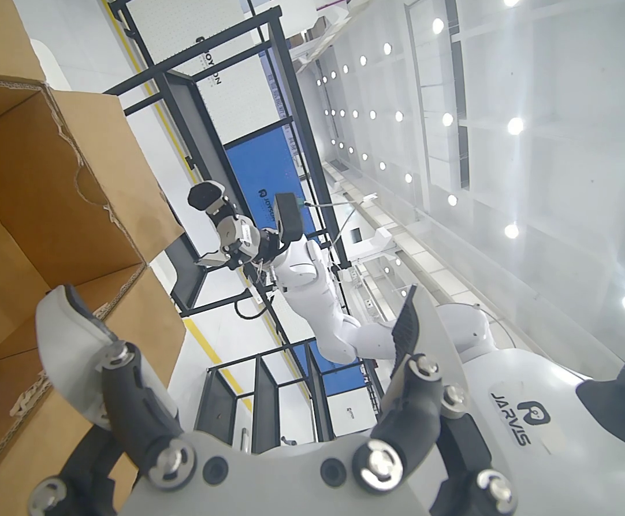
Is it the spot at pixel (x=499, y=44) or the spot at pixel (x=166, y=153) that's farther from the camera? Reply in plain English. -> Probably the spot at pixel (x=499, y=44).
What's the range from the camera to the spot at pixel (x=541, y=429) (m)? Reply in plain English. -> It's about 0.3 metres away.
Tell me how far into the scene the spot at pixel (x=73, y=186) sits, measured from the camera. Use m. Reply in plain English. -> The depth is 0.3 metres.
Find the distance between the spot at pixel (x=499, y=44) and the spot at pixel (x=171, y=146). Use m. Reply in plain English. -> It comes to 4.2 metres.
